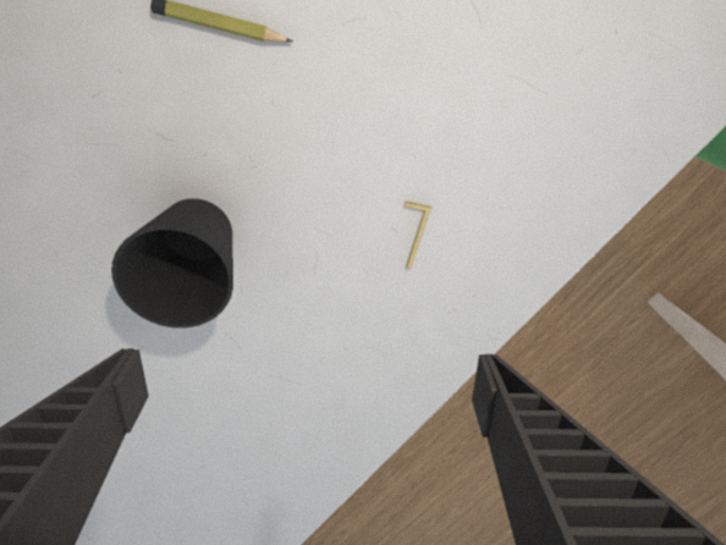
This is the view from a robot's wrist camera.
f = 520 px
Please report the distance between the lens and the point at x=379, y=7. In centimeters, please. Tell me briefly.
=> Around 36.4 cm.
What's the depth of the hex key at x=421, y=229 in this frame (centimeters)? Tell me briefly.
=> Looks like 44.6 cm.
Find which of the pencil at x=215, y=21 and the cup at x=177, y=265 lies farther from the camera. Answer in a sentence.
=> The cup is farther.
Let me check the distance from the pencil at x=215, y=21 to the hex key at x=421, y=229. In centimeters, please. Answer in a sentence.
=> My estimate is 22.2 cm.
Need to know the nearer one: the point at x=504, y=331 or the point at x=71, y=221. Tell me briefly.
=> The point at x=71, y=221, by the look of it.
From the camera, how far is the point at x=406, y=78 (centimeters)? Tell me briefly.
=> 38.9 cm or so.
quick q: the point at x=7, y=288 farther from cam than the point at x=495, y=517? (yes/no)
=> no
